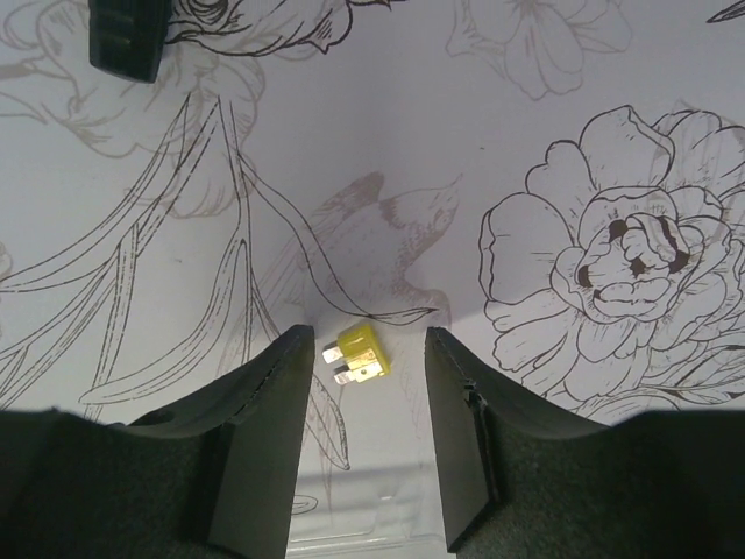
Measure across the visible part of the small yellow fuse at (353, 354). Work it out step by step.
True size ≈ 1.8 cm
Edges: (343, 332), (365, 380)
Size in pixels = sqrt((365 - 343)^2 + (380 - 332)^2) = 53 px
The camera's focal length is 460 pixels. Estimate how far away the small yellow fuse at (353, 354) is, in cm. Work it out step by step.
Distance from the camera = focal length * true size / size in pixels = 460 * 1.8 / 53 = 15.6 cm
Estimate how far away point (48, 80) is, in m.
0.120
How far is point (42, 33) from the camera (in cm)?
11.7
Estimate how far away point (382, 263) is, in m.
0.148
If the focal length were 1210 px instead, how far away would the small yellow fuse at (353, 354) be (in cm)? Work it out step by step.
Distance from the camera = focal length * true size / size in pixels = 1210 * 1.8 / 53 = 41.1 cm
